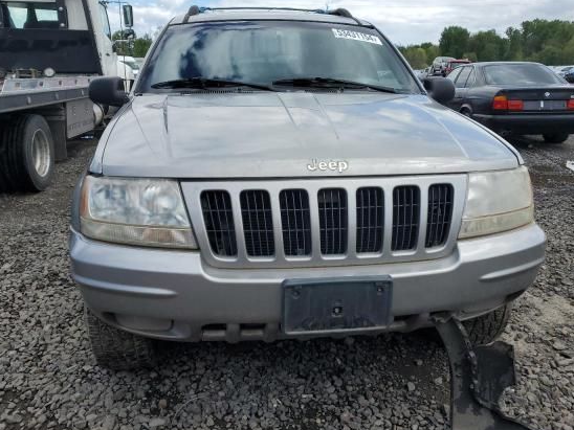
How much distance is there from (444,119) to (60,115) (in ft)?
18.1

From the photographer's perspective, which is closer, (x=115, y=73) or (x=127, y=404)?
(x=127, y=404)

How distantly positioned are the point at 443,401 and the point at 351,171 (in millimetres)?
1187

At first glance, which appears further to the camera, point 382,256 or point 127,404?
point 127,404

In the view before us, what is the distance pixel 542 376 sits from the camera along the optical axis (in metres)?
2.49

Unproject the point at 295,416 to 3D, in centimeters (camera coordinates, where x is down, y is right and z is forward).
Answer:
(88, 4, 224)

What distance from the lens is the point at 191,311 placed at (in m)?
1.89

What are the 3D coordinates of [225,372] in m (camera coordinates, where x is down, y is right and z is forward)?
(0.77, -0.30, 2.51)

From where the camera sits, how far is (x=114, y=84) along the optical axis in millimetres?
3361

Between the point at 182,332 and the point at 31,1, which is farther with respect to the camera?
the point at 31,1

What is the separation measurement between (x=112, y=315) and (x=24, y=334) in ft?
3.69

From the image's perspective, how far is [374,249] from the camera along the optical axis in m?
1.97

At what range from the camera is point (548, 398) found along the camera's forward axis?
2.33 m

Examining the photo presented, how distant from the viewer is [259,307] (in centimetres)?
189

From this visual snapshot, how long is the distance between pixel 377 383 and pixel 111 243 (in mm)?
1393

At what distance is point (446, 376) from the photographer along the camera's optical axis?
2489 mm

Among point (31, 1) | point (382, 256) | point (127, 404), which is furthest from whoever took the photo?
point (31, 1)

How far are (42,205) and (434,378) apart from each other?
4482mm

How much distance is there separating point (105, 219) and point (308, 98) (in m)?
1.28

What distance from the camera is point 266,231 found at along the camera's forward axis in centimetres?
189

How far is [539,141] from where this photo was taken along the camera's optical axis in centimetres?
1004

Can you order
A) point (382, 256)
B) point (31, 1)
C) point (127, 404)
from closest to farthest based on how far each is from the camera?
point (382, 256) → point (127, 404) → point (31, 1)

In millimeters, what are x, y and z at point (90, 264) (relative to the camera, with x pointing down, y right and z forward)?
(183, -732, 1915)
